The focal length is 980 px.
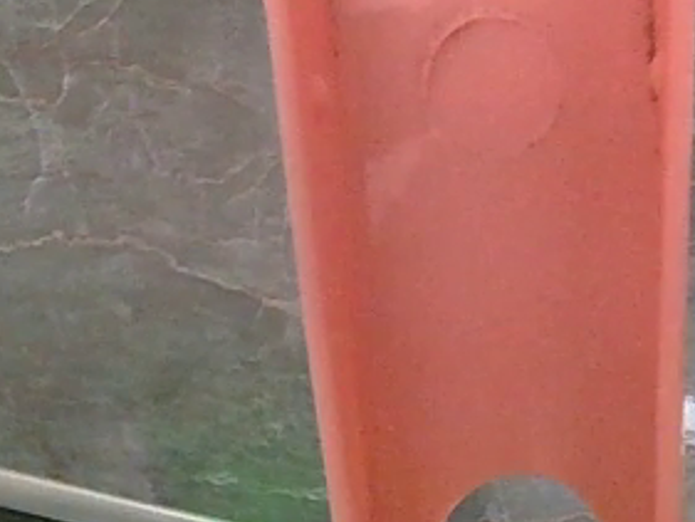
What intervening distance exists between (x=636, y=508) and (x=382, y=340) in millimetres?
23

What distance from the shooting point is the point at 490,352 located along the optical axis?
0.230 ft

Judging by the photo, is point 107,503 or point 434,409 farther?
point 107,503

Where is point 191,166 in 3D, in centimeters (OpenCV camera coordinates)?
(-3.1, -1.9, 20.7)

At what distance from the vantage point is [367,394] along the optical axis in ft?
0.234

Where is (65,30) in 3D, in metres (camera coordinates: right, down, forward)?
(-0.056, -0.047, 0.207)

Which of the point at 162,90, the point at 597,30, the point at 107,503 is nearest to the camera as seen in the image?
the point at 597,30

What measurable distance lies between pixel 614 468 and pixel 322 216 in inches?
1.13

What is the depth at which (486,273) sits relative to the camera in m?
0.068

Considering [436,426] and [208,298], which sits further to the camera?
[208,298]

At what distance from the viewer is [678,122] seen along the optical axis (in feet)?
0.188

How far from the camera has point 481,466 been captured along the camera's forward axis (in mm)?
73

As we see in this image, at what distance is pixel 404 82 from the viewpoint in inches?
2.55

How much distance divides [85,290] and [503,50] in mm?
170

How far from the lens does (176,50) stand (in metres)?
0.202

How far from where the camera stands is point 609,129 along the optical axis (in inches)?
2.46

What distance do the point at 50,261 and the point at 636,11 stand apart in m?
0.180

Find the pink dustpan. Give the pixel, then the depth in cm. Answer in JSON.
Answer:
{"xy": [476, 228], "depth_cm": 6.7}
